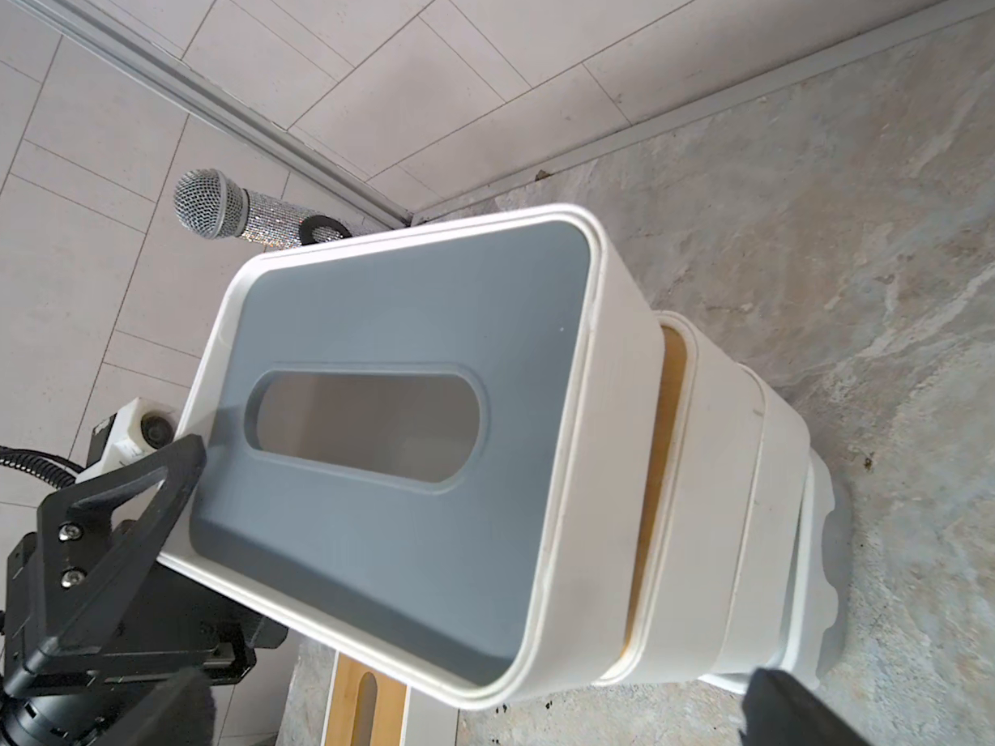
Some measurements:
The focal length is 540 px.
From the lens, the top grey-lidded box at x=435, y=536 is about 16.0 centimetres away.
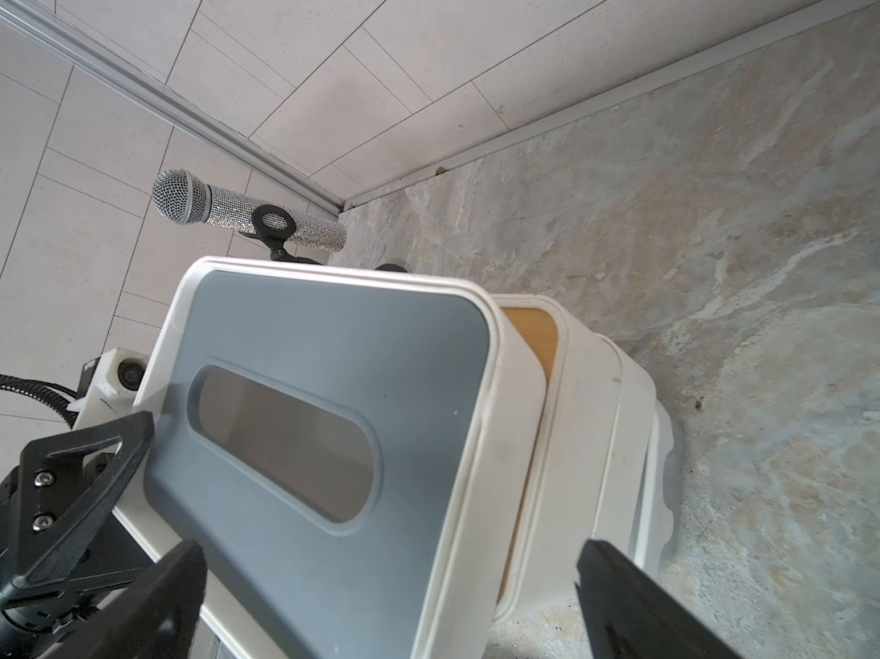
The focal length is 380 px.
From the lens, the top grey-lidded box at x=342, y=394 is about 15.6 centimetres away.
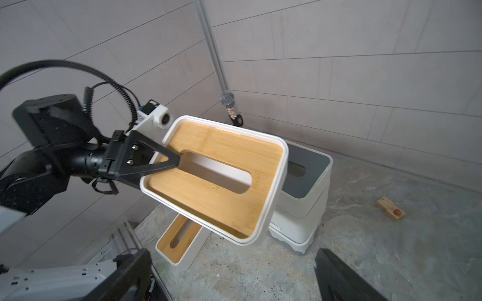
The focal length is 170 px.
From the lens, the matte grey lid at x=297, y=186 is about 32.3 centimetres away.
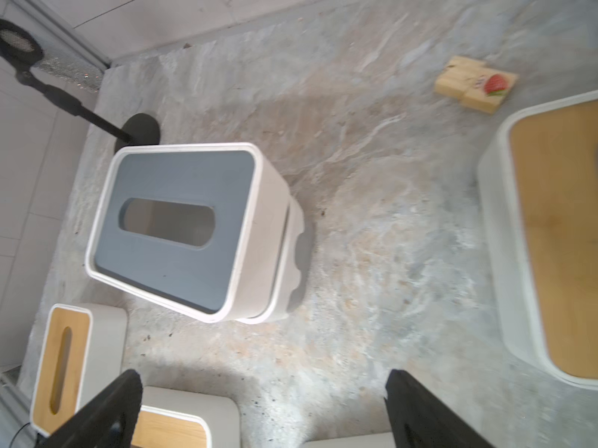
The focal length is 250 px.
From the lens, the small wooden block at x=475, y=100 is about 25.1 centimetres away.
